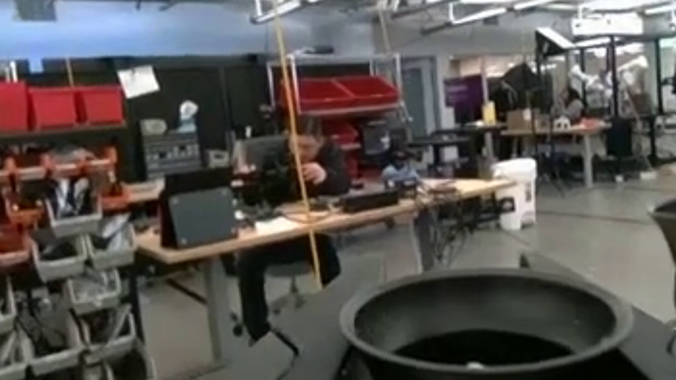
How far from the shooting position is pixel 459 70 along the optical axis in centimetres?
534.3

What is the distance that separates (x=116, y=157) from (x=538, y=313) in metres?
2.228

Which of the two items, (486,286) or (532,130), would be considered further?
(532,130)

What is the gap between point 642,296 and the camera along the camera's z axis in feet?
10.643

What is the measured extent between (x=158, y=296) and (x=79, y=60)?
198.9cm

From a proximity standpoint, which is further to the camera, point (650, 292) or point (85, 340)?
point (650, 292)

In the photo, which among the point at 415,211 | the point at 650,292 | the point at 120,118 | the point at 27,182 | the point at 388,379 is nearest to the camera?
the point at 388,379

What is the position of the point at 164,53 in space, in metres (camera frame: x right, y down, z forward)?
(-1.406, -1.123, 5.182)

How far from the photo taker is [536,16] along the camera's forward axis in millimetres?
5372

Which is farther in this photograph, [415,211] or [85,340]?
[415,211]

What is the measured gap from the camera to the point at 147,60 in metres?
5.117

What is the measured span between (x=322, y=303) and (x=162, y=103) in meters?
5.078

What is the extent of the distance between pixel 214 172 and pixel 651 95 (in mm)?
4286

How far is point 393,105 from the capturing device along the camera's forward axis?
530.2 cm

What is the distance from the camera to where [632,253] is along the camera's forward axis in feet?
12.864

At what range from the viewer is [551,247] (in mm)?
4266

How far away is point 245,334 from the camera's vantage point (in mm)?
3226

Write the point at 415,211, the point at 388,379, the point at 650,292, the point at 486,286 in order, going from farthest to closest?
the point at 650,292 → the point at 415,211 → the point at 486,286 → the point at 388,379

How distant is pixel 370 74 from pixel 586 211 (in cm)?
215.7

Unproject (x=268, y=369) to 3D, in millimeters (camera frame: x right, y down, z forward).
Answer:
(-7, 19, 66)

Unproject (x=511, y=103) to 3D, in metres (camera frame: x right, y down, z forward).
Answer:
(1.511, -0.753, 5.283)

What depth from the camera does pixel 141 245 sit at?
2.259m

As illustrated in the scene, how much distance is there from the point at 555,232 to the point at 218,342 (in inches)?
114.58
